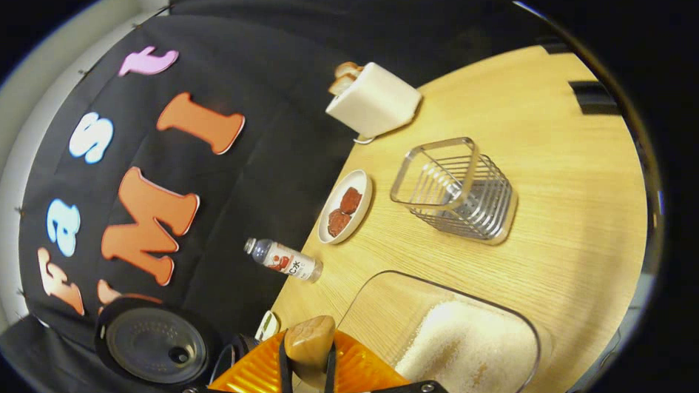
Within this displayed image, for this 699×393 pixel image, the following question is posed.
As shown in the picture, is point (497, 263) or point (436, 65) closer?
point (497, 263)

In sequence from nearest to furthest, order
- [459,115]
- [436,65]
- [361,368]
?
[361,368], [459,115], [436,65]

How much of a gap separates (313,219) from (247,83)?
61.2 cm

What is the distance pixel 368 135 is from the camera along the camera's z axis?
0.649 metres

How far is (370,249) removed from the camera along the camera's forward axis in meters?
0.428

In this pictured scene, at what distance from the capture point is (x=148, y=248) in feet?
1.787

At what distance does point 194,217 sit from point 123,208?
0.284 m

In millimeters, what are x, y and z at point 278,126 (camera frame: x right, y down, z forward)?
(-230, -275, 746)

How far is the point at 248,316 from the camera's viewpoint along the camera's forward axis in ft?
2.238

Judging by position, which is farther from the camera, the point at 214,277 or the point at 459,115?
the point at 214,277

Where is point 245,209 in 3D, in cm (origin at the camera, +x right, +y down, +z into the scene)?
(-32.9, 4.4, 69.9)

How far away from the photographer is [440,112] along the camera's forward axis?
0.443 m

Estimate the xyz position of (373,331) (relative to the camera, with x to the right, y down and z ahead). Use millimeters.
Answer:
(43, 217, 289)

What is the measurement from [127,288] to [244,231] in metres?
0.535

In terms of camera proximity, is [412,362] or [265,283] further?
[265,283]

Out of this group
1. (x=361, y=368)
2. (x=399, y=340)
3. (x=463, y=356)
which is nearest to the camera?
(x=361, y=368)

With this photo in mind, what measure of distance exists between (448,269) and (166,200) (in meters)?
0.781

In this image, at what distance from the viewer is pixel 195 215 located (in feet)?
2.062

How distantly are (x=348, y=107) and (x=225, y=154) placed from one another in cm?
42.7

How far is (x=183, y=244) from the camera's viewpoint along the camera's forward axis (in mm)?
605

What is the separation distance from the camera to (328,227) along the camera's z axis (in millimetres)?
610

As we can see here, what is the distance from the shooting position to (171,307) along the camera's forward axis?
10.76 inches

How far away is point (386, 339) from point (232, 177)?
0.668 m
